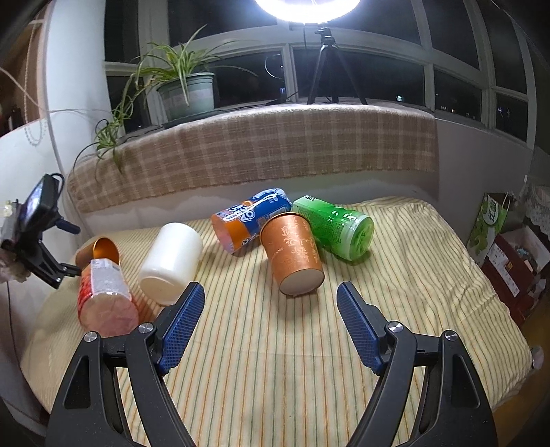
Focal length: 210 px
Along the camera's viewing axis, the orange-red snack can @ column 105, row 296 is 0.17 m out.
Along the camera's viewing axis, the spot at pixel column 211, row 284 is 0.27 m out.
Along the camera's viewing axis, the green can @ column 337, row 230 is 0.26 m out.
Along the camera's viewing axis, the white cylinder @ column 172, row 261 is 0.23 m out.
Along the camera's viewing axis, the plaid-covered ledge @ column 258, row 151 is 0.36 m out.
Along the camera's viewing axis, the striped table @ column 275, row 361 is 0.18 m out.
